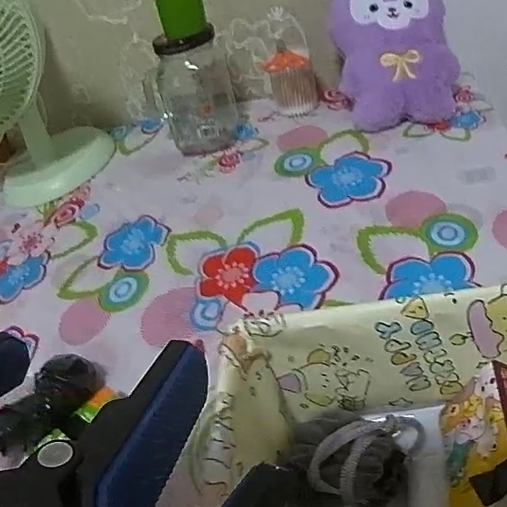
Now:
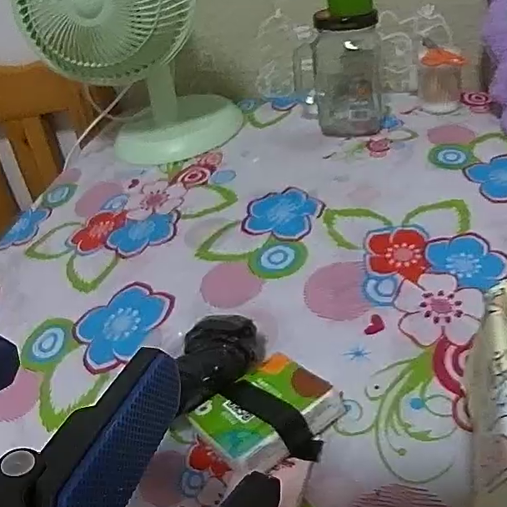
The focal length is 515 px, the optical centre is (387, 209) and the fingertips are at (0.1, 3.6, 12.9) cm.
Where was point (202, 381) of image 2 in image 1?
[34, 419]
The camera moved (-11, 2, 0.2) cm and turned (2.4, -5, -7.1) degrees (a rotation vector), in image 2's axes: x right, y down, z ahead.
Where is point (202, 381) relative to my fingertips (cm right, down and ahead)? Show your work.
In image 1: (34, 419)
Lens distortion: too large to triangulate
Estimated depth ≈ 25.7 cm
Right of the camera ≈ -10.1 cm
Down from the camera ≈ 9.4 cm
Offset = (right, down, depth) − fingertips = (-10.1, 9.4, 25.7) − (0.1, 3.6, 12.9) = (-10.2, 5.8, 12.8) cm
Would the fingertips close on that exact spot? no
